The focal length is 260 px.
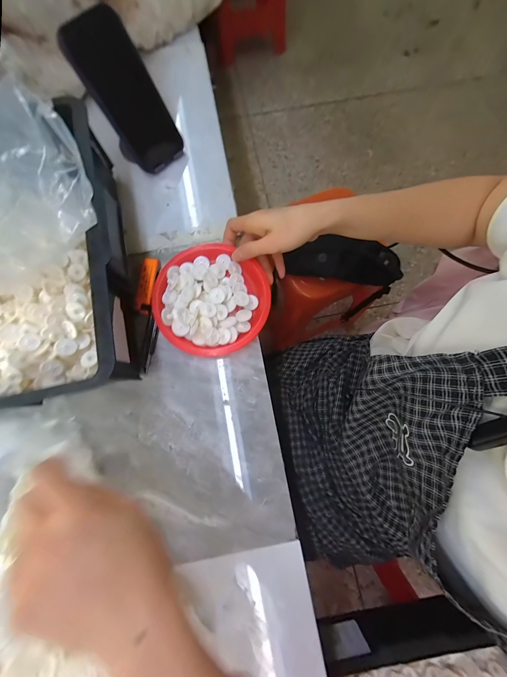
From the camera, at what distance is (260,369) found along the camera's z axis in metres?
0.339

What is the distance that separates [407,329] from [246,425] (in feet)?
0.907

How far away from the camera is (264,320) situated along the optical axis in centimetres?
33.7

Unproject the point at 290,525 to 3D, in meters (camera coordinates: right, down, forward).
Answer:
(0.043, 0.220, 0.304)

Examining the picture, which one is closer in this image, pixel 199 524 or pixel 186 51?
pixel 199 524

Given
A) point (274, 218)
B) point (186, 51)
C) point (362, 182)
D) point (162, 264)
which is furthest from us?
point (362, 182)

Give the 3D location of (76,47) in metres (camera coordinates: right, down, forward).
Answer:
(-0.202, -0.331, 0.293)

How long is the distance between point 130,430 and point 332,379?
0.976 ft

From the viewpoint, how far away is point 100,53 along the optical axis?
0.305 m

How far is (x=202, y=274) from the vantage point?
1.153 ft

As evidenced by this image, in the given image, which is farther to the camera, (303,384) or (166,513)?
(303,384)

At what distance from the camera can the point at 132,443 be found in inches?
12.77

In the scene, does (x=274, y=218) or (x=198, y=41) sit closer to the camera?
(x=274, y=218)

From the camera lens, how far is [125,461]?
0.318m

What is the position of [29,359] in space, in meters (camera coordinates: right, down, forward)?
(-0.257, 0.025, 0.299)

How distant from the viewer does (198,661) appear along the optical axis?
15.9 cm

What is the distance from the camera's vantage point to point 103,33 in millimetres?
297

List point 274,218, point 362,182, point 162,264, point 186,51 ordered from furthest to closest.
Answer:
point 362,182, point 186,51, point 162,264, point 274,218

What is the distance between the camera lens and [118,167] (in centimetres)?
39.8

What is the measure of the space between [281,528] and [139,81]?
1.918ft

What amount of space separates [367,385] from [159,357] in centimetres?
25.8

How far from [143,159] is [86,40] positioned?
0.119 metres

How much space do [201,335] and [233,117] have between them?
59.37 inches
